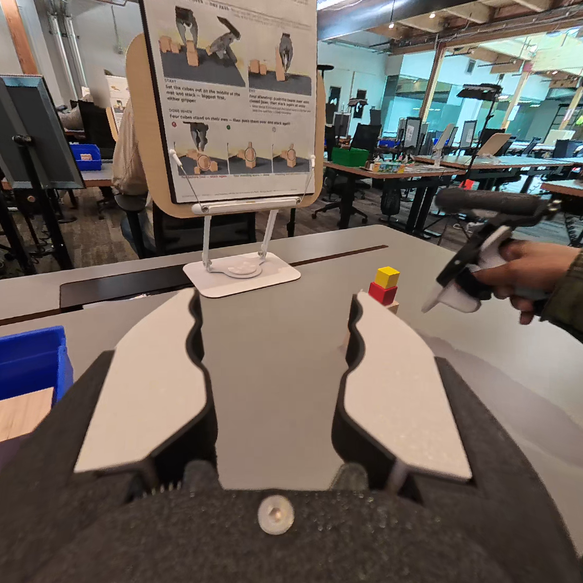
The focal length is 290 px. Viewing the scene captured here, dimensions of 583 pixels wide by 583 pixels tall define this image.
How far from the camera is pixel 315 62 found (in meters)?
0.546

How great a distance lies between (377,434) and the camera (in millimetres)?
65

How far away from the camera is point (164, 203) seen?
46.9cm

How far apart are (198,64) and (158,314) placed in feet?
1.594

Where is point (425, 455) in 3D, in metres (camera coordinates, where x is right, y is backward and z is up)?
(0.029, -0.062, -0.036)

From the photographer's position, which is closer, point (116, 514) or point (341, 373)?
point (116, 514)

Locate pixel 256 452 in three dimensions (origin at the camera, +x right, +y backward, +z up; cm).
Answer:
(-3.7, -28.7, -16.7)

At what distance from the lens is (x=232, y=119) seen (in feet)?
1.614

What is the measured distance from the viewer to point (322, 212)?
413.0 cm

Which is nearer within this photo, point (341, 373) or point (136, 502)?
point (136, 502)

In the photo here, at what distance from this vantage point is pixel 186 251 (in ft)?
4.304

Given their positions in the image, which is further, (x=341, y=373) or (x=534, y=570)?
(x=341, y=373)

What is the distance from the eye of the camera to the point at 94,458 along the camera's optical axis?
56 mm

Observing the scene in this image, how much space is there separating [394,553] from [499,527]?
0.022 m

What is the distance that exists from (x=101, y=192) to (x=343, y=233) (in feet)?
12.869

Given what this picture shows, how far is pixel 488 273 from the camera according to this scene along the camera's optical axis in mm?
369

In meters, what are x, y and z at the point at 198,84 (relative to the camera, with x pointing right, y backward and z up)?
(-0.139, -0.450, 0.302)

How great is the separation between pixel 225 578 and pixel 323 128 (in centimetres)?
66.1

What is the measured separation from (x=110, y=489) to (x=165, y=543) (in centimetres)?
1.8

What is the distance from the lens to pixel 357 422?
68 millimetres

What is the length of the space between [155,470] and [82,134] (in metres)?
4.209
